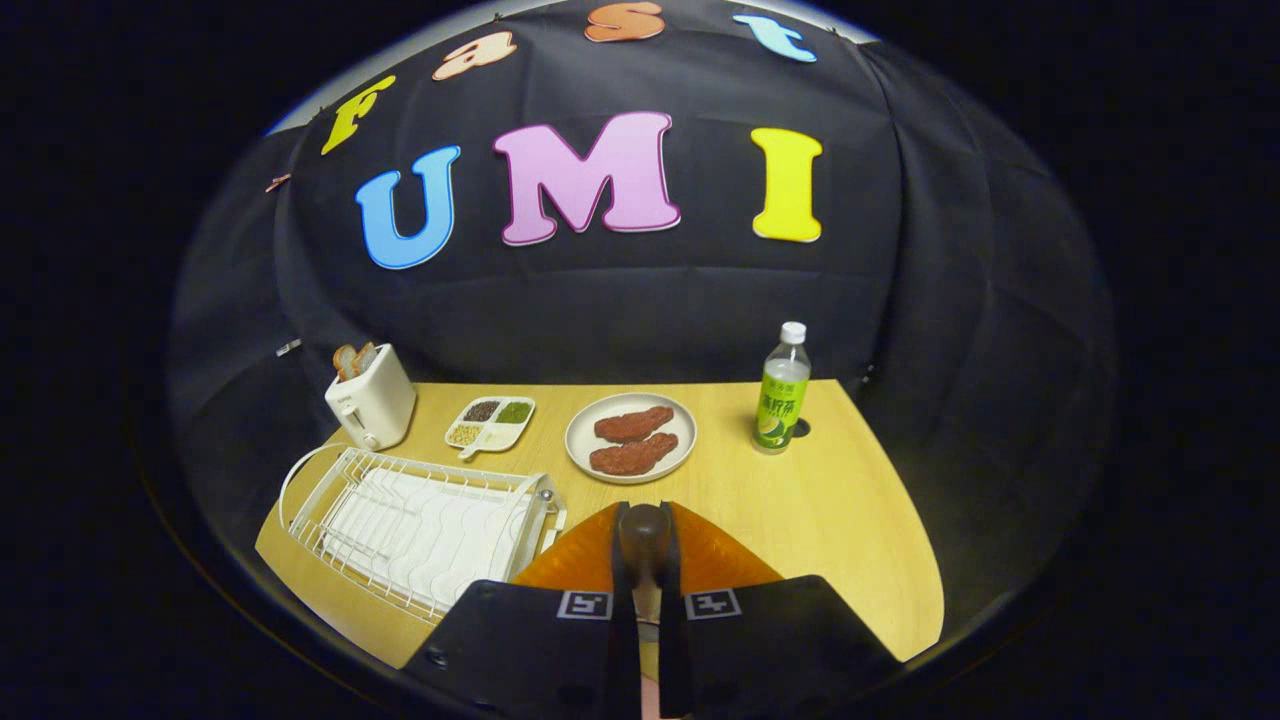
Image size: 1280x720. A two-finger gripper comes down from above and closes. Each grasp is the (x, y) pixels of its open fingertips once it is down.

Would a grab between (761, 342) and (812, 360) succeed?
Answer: Yes

